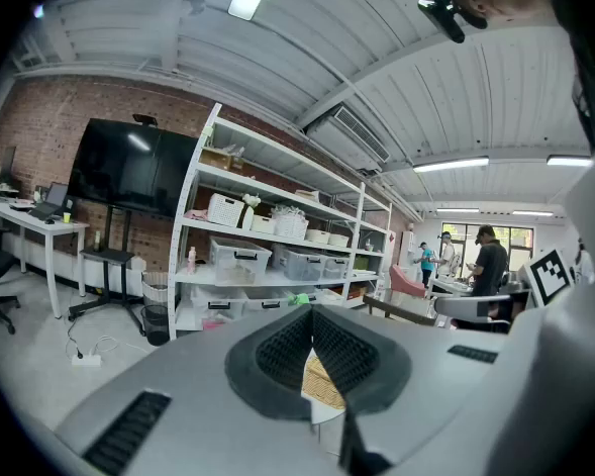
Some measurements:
The depth of pixel <342, 149> is 2.17 m.
Pixel <261, 122> has a depth from the camera of 1.75 m.
From the viewpoint of this photo, pixel <305, 195> is 1.56 m away.
In camera coordinates, pixel <420, 130> has a depth of 1.59 m.
Pixel <191, 119> has a depth from the camera of 1.29 m.
